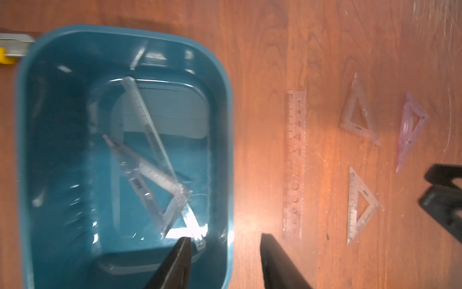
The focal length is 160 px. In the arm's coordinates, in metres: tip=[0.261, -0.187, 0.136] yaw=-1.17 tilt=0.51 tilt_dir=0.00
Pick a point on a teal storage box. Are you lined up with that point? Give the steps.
Teal storage box: pixel (226, 104)
Going straight down, the gripper lands at: (208, 187)
Gap right in the image ~ 0.010 m
Gap up in the image ~ 0.087 m
Image right, in the arm's axes = (cos(yaw), sin(yaw)) = (cos(-1.17), sin(-1.17)) = (0.390, -0.921)
Image up, in the arm's axes = (-sin(yaw), cos(yaw)) = (0.921, 0.390)
Move = gap right * image right + gap up * image up = 0.010 * (0.390, -0.921) + 0.087 * (0.921, 0.390) = (0.084, 0.025) m
Goal = tip + move = (0.261, -0.187) + (0.084, 0.025) = (0.345, -0.162) m
Distance to move = sqrt(0.084**2 + 0.025**2) = 0.088 m
Lined up (within 0.02 m)? 0.088 >= 0.02, so no
